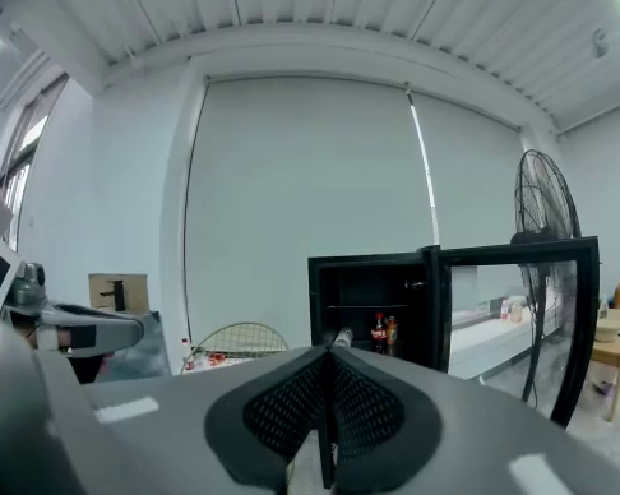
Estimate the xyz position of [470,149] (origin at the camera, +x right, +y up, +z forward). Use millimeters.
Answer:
(1441, 919, 1314)

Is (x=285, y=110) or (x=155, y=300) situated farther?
(x=285, y=110)

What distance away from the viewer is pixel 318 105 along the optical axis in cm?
127.6

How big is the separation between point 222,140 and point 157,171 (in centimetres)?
48.8

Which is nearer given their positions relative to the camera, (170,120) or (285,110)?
(170,120)

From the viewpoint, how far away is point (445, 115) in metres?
1.336

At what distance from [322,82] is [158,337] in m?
2.066

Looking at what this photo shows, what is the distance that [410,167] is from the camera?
1.261 metres

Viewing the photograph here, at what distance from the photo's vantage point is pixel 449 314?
16.03 inches

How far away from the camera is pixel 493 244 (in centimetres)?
125.0

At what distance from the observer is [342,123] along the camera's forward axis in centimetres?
126.8

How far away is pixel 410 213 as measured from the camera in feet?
4.042

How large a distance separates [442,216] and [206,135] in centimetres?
184.8

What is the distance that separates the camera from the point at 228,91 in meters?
1.274

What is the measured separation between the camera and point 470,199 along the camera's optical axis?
1268mm

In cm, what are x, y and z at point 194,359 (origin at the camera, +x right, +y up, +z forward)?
(-77.2, -72.0, 107.2)

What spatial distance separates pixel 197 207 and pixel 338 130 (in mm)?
1109

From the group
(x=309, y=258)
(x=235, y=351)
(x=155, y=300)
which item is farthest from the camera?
(x=235, y=351)

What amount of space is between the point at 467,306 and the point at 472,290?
46 millimetres

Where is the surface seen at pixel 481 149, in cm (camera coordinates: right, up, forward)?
(161.9, 96.6, 132.4)

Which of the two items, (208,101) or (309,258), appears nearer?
(309,258)

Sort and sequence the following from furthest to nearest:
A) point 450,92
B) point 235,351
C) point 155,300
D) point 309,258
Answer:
point 450,92, point 235,351, point 155,300, point 309,258

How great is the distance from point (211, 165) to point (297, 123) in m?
0.671
